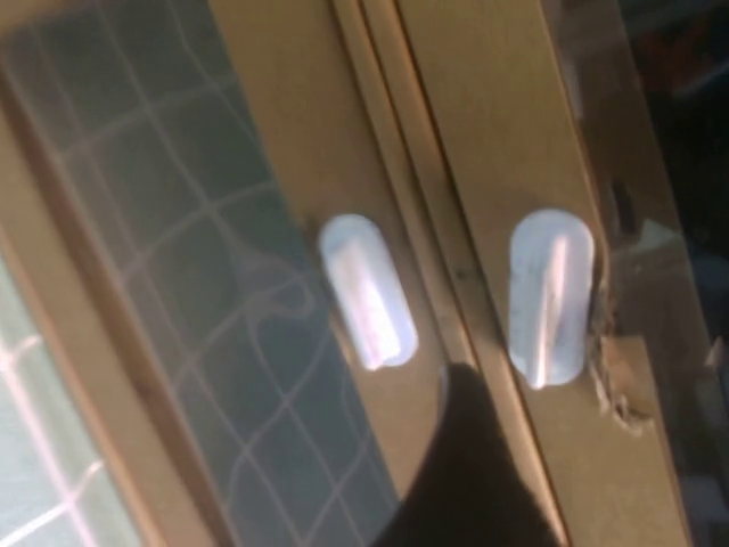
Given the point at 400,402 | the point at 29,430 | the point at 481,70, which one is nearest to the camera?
the point at 481,70

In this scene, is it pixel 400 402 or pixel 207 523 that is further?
pixel 207 523

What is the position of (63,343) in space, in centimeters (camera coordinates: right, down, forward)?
(-9.6, 2.0, 22.8)

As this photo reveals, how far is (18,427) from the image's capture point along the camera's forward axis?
217 mm

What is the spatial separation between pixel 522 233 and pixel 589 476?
5.5cm

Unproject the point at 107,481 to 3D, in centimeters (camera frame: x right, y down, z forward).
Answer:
(-8.5, 6.9, 24.0)

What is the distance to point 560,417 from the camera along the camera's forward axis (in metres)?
0.146

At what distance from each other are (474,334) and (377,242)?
0.029 meters

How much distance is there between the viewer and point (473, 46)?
0.134 meters

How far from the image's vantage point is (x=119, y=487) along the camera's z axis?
239mm

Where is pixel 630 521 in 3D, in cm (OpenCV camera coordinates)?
(5.9, 5.1, 14.8)

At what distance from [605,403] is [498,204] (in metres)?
0.046

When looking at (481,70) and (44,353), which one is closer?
(481,70)

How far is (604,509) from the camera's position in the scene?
5.87 inches

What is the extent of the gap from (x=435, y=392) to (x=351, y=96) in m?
0.069

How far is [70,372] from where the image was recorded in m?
0.230

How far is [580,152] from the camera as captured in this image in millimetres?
133

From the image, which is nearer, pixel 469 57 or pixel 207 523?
pixel 469 57

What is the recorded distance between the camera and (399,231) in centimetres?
15.0

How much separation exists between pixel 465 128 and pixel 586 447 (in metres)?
0.072

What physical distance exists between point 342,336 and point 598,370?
2.25 inches

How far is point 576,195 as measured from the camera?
0.442ft

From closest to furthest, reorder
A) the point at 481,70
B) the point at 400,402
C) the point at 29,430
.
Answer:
1. the point at 481,70
2. the point at 400,402
3. the point at 29,430
